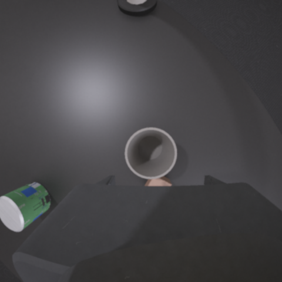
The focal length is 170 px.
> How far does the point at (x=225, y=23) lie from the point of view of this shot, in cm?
86.6 centimeters.
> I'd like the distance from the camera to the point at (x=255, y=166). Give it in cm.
Looks like 31.2 centimeters.
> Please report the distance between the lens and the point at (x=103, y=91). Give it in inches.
I'd say 12.5 inches.
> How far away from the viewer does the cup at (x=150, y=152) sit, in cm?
31.6 centimeters or so.
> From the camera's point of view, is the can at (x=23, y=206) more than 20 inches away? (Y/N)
N
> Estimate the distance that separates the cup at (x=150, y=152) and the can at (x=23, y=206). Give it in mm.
Best guess: 261 millimeters.
